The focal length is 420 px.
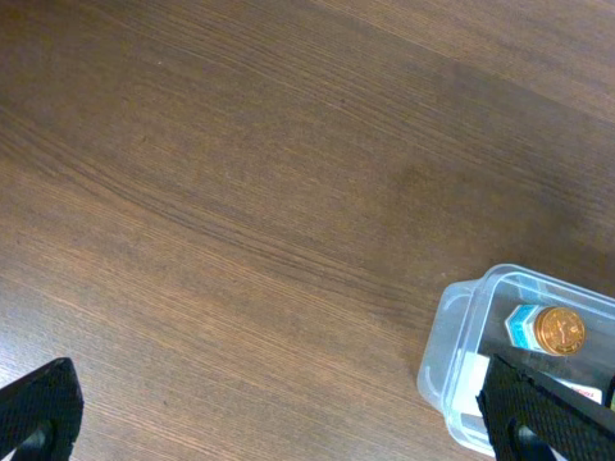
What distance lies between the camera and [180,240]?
1.272 feet

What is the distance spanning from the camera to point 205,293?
0.383 metres

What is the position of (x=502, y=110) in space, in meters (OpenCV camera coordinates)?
(0.201, -0.124, 0.438)

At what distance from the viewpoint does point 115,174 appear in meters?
0.390

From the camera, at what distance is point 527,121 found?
0.438m

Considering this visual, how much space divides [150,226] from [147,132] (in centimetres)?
9.3

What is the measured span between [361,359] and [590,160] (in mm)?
311

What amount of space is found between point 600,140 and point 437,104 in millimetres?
174

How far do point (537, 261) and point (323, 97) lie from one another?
0.266 m

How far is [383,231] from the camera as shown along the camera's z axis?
408 millimetres

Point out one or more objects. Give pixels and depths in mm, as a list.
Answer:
- gold-capped jar [561,329]: 350 mm
- container [458,346]: 308 mm

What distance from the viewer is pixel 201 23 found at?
0.421m

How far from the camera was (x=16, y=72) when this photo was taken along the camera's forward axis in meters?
0.395

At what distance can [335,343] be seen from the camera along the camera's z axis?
0.388 meters

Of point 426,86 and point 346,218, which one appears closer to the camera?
point 346,218

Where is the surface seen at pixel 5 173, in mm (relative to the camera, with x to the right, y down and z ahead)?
(-289, -55, 380)

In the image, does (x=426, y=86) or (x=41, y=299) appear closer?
(x=41, y=299)
